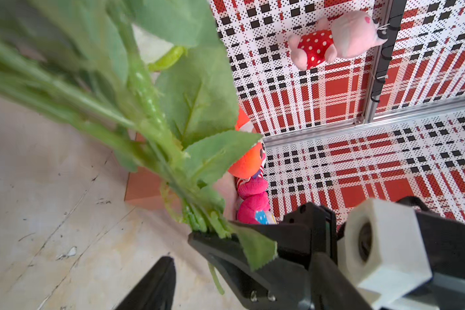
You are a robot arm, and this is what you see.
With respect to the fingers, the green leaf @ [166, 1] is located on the left.
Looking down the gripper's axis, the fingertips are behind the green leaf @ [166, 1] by 1.0 centimeters.
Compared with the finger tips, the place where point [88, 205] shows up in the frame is higher.
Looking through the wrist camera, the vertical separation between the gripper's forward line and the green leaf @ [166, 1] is 9.2 centimeters up.
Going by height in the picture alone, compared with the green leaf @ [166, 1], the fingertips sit lower.
